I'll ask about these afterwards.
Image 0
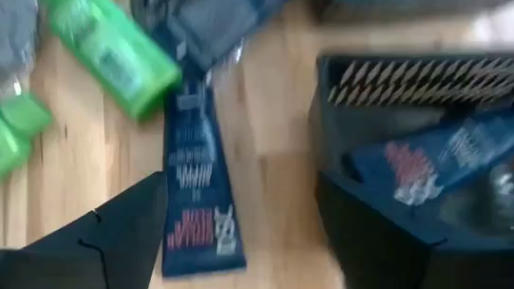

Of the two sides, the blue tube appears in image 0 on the right.
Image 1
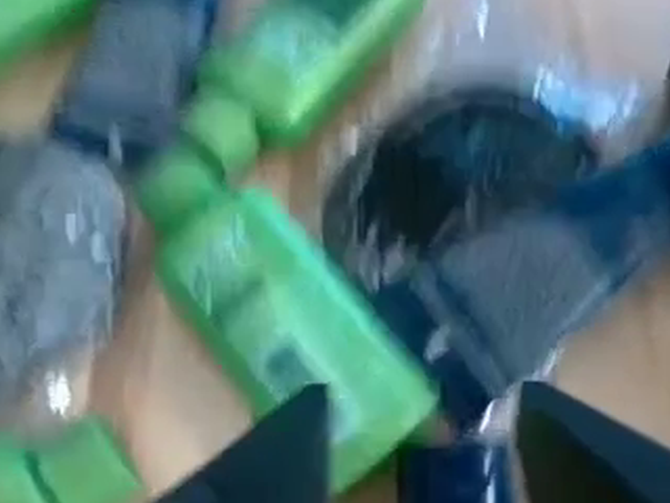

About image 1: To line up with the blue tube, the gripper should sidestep left.
